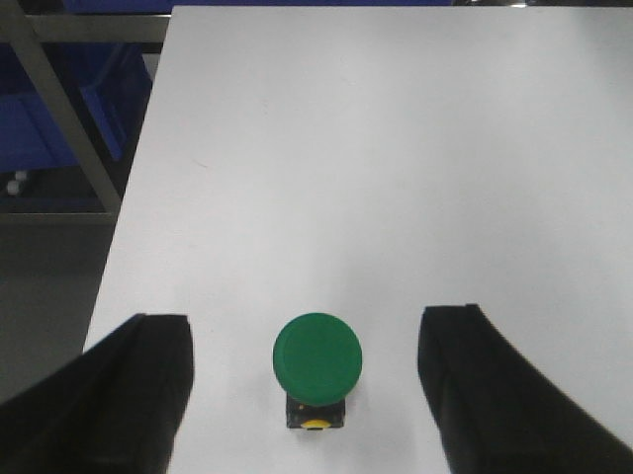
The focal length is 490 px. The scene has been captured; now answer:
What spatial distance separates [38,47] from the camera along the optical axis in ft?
2.051

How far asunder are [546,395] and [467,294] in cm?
23.8

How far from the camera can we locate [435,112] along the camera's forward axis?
40.1cm

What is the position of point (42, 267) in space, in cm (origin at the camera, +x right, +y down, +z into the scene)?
(-64.0, 12.6, 120.3)

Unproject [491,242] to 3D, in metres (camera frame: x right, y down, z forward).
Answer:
(0.125, 0.018, 0.330)

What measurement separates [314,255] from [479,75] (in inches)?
9.09

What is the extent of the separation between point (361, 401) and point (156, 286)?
0.145 metres

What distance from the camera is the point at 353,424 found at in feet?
0.878

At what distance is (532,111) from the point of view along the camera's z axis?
0.401 m

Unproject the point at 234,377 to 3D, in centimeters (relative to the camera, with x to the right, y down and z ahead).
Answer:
(-4.0, 9.4, 28.2)

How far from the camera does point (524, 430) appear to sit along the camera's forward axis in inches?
2.86

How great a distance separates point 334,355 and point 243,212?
16.0cm

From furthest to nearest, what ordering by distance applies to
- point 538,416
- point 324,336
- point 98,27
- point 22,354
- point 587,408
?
point 22,354 → point 98,27 → point 587,408 → point 324,336 → point 538,416

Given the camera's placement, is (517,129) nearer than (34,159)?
Yes

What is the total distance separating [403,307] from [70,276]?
1.088 meters

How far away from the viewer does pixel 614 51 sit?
0.445 meters

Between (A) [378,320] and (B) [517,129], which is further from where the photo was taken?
(B) [517,129]

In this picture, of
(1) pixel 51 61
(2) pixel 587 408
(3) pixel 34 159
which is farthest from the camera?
(3) pixel 34 159

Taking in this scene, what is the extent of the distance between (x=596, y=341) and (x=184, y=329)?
0.277 metres

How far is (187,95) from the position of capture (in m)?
0.413

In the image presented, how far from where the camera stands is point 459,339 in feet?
0.315

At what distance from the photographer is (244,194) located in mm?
355

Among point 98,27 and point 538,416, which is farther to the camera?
point 98,27
